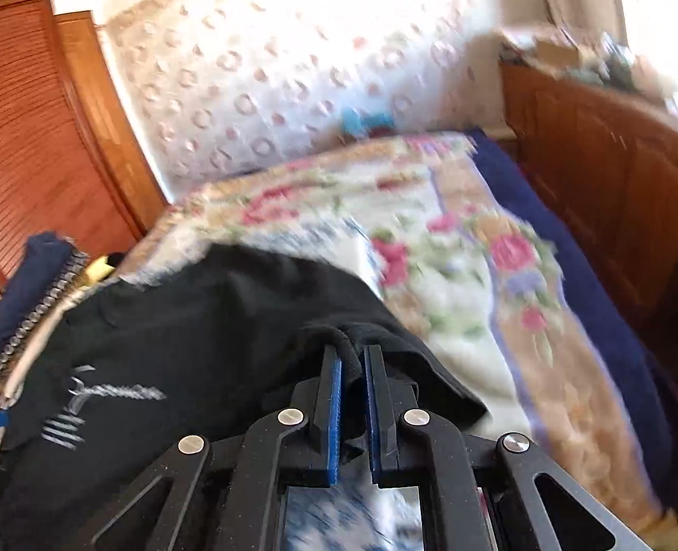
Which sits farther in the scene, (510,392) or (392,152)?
(392,152)

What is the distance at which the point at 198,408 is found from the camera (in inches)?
7.45

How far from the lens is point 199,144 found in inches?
78.20

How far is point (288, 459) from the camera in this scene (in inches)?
2.68

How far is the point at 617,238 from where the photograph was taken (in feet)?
2.838

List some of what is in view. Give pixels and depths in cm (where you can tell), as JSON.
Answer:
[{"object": "louvred wooden door", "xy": [14, 136]}, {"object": "floral blanket", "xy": [459, 256], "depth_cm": 67.3}]

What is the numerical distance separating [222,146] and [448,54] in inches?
62.14

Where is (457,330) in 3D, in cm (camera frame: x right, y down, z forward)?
(20.9, 9.7, 53.8)

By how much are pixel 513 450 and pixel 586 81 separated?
5.017 ft

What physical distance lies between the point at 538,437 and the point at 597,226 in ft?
3.580

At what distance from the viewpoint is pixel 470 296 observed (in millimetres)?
585

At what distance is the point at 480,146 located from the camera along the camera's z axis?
3.633ft

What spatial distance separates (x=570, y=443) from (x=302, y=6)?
215.7 cm

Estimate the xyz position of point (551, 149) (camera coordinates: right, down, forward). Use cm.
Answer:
(102.1, -61.2, 121.9)

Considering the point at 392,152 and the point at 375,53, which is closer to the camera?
the point at 392,152

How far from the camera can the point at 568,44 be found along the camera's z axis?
893mm

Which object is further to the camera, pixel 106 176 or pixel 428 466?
pixel 106 176

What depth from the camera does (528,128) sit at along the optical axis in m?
1.396
